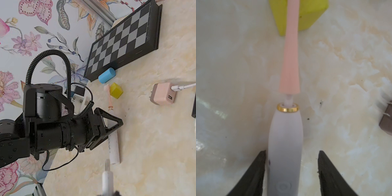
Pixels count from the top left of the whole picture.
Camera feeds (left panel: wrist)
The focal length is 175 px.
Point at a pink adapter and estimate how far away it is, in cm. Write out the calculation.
Location: (162, 93)
Endpoints: (151, 90), (174, 96)
Size in the image = sqrt((174 - 151)^2 + (96 - 90)^2) = 24 px
Actual size: about 4.9 cm
Depth = focal length * actual size / size in the image = 175 * 4.9 / 24 = 35.7 cm
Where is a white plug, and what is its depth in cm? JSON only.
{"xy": [106, 178], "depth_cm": 9.1}
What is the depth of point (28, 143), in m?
0.289
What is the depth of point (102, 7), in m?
0.745
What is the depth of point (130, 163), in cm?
39.9
